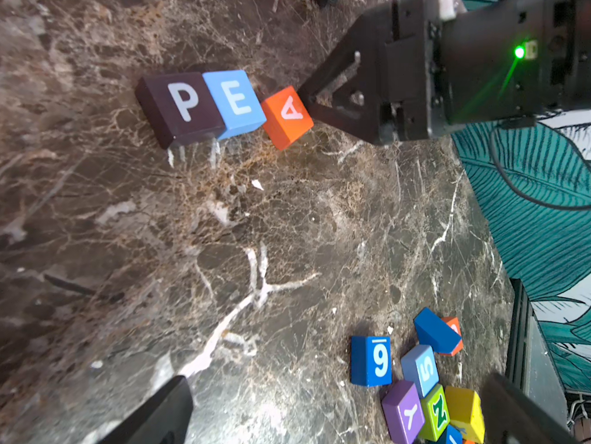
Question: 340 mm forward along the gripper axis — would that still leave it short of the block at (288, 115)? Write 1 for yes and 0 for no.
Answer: 0

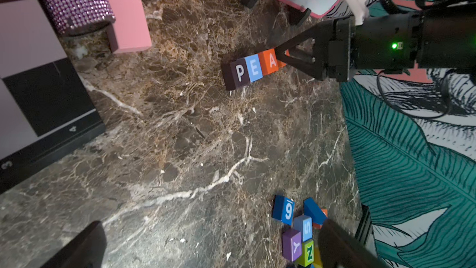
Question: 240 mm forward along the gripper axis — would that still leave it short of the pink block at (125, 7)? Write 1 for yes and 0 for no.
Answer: 0

